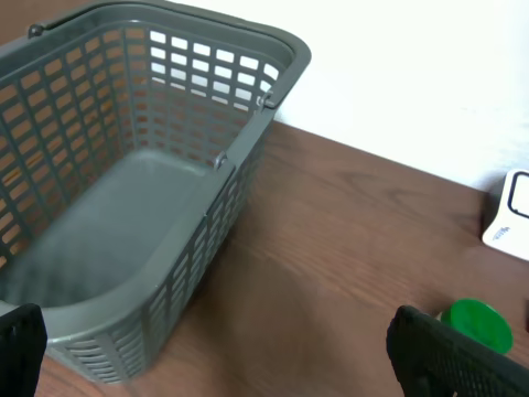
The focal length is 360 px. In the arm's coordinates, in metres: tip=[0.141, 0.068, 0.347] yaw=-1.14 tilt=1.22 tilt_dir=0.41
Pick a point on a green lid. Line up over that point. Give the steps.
Green lid: at (472, 318)
Going straight down, the gripper lands: below the picture
Gap right in the picture ≈ 0.313 m
Gap up in the picture ≈ 0.142 m
Picture right, in the arm's axes = (cos(yaw), sin(yaw)) = (cos(-1.14), sin(-1.14)) = (0.418, -0.909)
Picture up, in the arm's axes = (-sin(yaw), cos(yaw)) = (0.909, 0.418)
Move = gap right × picture right + gap up × picture up = 0.313 × (0.418, -0.909) + 0.142 × (0.909, 0.418) = (0.260, -0.225) m
Target = tip + move = (0.141, 0.068) + (0.260, -0.225) = (0.401, -0.157) m
Length of the move = √(0.260² + (-0.225)²) = 0.344 m
Already lined up (within 0.02 m)? 0.344 ≥ 0.02, so no
